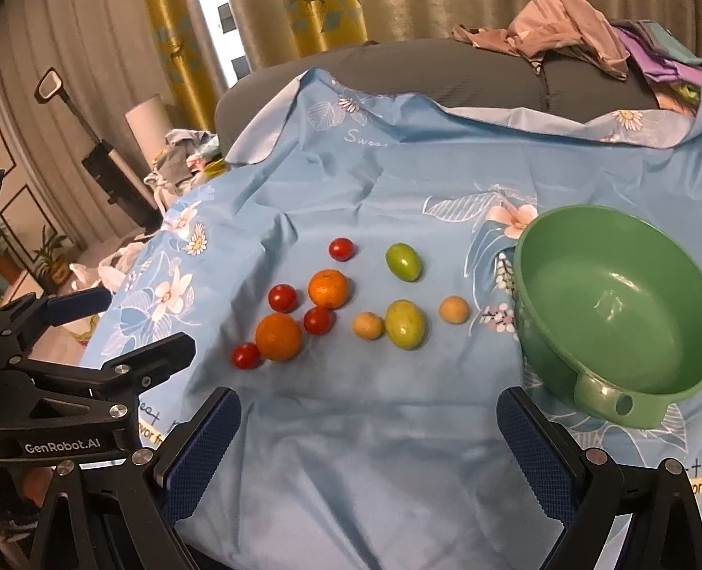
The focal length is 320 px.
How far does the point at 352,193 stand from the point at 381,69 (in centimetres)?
33.4

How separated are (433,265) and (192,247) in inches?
15.04

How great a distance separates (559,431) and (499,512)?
0.145 meters

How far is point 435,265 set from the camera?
1.112 ft

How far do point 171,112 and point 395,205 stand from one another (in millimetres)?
1210

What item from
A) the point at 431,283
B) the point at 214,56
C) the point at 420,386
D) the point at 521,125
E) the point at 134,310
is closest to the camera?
the point at 420,386

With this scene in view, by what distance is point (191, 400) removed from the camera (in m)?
0.250

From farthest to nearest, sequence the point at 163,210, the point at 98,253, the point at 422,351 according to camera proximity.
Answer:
1. the point at 98,253
2. the point at 163,210
3. the point at 422,351

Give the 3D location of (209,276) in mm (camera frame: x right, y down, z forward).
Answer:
(-198, -13, 414)

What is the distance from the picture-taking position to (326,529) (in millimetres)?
175

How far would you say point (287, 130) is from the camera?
63.5 centimetres

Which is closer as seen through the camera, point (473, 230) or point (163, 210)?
point (473, 230)

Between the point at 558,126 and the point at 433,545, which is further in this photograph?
the point at 558,126

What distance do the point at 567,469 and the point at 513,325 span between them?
0.191m

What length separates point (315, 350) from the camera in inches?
11.74

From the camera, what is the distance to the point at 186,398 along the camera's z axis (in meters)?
0.252

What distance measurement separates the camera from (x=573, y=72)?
0.411 m

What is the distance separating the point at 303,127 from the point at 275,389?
0.521 metres

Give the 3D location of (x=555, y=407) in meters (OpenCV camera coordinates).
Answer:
(0.159, 0.095, 0.199)

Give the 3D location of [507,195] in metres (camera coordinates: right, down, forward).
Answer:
(0.205, -0.121, 0.375)

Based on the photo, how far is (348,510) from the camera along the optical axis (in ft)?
0.604

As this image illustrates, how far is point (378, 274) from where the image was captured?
0.350 m
